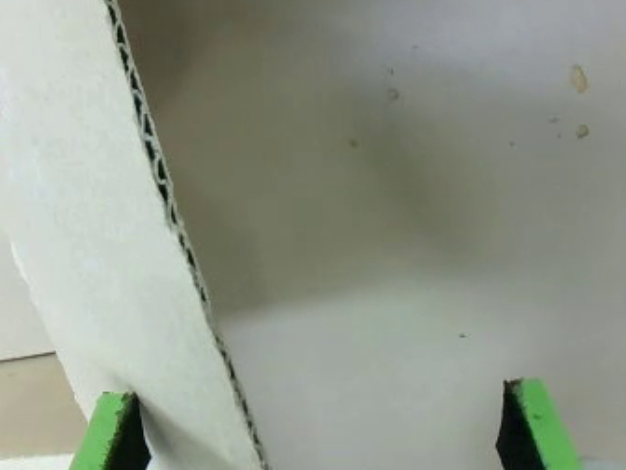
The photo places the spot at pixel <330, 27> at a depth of 0.26 m.
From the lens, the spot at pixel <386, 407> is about 0.32 m away.
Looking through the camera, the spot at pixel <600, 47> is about 0.25 m away.
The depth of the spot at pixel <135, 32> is 0.27 m.
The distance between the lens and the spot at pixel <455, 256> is 0.29 m.
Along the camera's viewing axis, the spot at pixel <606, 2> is 0.25 m out.
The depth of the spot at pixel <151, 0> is 0.26 m.
